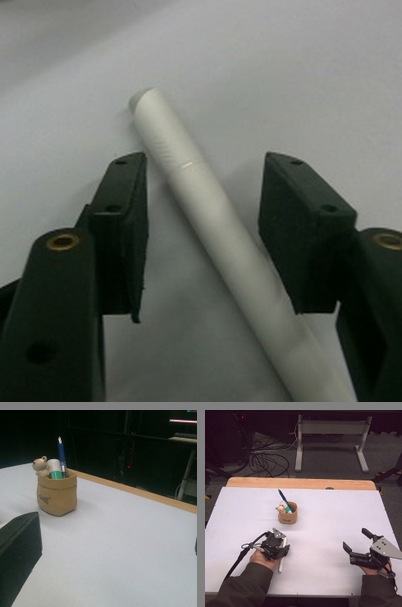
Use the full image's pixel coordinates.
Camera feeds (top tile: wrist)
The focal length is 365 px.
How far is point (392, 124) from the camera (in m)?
0.119
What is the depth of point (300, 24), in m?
0.132
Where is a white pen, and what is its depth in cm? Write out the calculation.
Position in the image: (220, 243)
Opposite edges: (215, 266), (253, 242)
Apparent span = sqrt((253 - 215)^2 + (266 - 242)^2) = 45 px
Physical span ≈ 1.2 cm
Depth = focal length * physical span / apparent span = 365 * 1.2 / 45 = 9.7 cm
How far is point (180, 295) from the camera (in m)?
0.102
